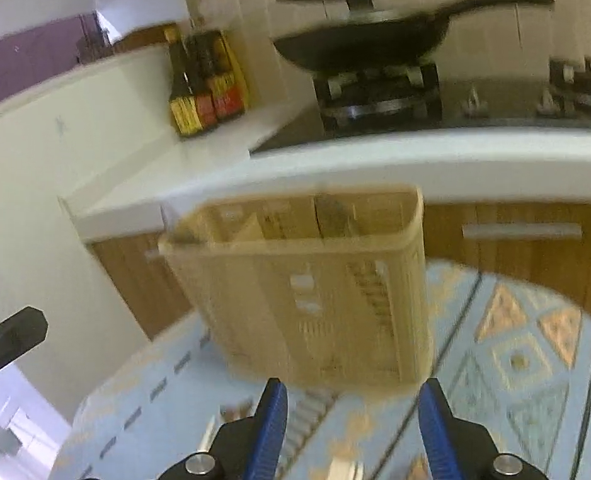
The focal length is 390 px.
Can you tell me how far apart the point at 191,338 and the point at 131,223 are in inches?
10.25

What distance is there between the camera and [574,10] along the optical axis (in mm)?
616

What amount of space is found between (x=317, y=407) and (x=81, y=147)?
650 mm

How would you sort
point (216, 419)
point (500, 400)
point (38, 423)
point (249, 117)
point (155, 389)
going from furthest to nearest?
point (249, 117), point (38, 423), point (155, 389), point (216, 419), point (500, 400)

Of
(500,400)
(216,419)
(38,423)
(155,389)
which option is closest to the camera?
(500,400)

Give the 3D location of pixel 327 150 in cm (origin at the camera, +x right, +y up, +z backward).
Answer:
(3.8, 11.3, -47.7)

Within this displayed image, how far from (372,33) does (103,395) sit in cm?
58.6

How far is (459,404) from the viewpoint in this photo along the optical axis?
0.253 metres

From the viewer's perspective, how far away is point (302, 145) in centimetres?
52.3

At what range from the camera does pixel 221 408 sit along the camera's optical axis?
318mm

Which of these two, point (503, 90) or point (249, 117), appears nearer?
point (503, 90)

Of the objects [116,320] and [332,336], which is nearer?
[332,336]

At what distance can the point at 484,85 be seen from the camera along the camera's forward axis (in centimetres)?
65.2

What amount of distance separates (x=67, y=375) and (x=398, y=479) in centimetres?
60.5

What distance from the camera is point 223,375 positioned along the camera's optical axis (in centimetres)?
35.2

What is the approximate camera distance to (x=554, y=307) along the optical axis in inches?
11.77

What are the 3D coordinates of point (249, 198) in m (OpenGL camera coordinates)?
(-0.038, 0.034, -0.313)

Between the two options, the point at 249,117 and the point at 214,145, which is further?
the point at 249,117

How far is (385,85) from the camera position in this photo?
2.102ft

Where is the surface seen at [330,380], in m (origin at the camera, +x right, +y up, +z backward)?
(0.027, -0.112, -0.295)

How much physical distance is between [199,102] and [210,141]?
0.131 metres

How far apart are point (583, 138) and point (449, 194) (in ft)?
0.608

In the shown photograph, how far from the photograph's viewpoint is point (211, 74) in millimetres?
867
